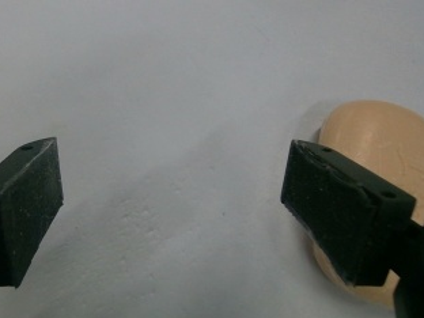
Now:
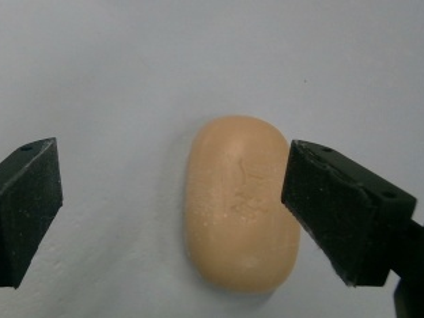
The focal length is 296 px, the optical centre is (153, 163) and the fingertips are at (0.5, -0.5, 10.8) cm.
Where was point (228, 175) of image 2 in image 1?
[381, 164]
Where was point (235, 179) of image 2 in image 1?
[392, 168]
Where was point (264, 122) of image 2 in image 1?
[411, 112]
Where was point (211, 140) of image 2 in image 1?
[347, 124]
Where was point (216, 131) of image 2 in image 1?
[352, 115]
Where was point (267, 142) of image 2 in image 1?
[421, 132]
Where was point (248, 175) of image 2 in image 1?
[407, 167]
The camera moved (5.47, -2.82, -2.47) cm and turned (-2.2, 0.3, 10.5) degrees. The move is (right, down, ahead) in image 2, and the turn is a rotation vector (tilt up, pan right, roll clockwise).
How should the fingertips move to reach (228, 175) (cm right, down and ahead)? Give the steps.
Match in image 1: (381, 164)
Lens distortion: small
With the camera's turn undone = (381, 164) rotated by (2.2, -0.3, -10.5) degrees = (375, 111)
Parallax in x = 375 - 228 = 147 px
Pixels from centre = 375 - 153 = 222 px
Depth = (focal length * move right - pixels from centre * move ahead) / parallax = (296 * 5.47 - 222 * (-2.47)) / 147 = (1619.12 - (-548.34)) / 147 = 2167.46 / 147 = 14.7 cm
Right of the camera = (x - centre x) * depth / focal length = (228 - 153) * 14.7 / 296 = 3.7 cm
Down from the camera = (y - centre y) * depth / focal length = (175 - 163) * 14.7 / 296 = 0.6 cm
Offset = (right, down, depth) - fingertips = (3.7, 0.6, 14.7) - (0.5, -0.5, 10.8) = (3.2, 1.1, 3.9) cm
Between the fingers? no
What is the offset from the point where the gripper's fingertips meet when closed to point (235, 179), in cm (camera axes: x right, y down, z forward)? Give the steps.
Match in image 1: (392, 168)
Lens distortion: small
With the camera's turn undone = (392, 168) rotated by (2.2, -0.3, -10.5) degrees = (386, 113)
Parallax in x = 386 - 235 = 151 px
Pixels from centre = 386 - 153 = 233 px
Depth = (focal length * move right - pixels from centre * move ahead) / parallax = (296 * 5.47 - 233 * (-2.47)) / 151 = (1619.12 - (-575.51)) / 151 = 2194.63 / 151 = 14.5 cm
Right of the camera = (x - centre x) * depth / focal length = (235 - 153) * 14.5 / 296 = 4.0 cm
Down from the camera = (y - centre y) * depth / focal length = (179 - 163) * 14.5 / 296 = 0.8 cm
Offset = (right, down, depth) - fingertips = (4.0, 0.8, 14.5) - (0.5, -0.5, 10.8) = (3.5, 1.3, 3.7) cm
Between the fingers? no
